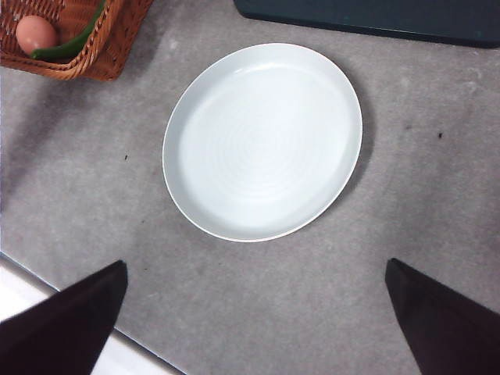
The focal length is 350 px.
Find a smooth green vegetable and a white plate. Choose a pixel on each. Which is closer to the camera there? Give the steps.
Smooth green vegetable: at (68, 50), depth ≈ 38.6 cm
White plate: at (262, 141), depth ≈ 32.5 cm
Comparison: 32.5 < 38.6
Closer: white plate
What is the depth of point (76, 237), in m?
0.38
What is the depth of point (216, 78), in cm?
35.1
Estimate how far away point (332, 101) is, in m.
0.31
